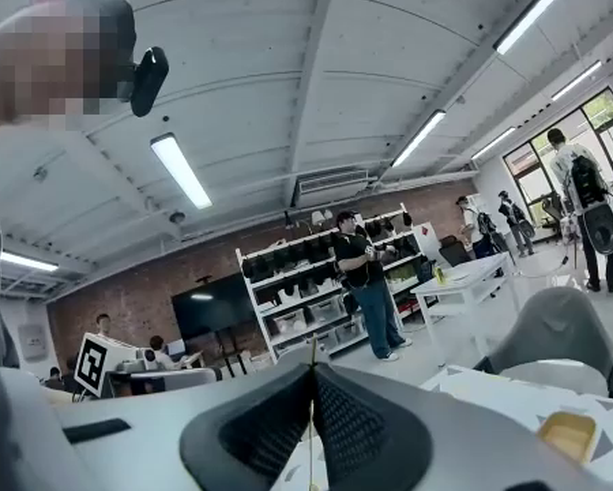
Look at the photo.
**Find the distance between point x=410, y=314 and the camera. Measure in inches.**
It's roughly 130.2 inches from the lens.

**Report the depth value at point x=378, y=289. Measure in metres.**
Somewhere near 2.195 metres.

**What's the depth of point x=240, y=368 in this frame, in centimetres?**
I'd estimate 292.9 centimetres.

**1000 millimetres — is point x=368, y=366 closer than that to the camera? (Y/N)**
N

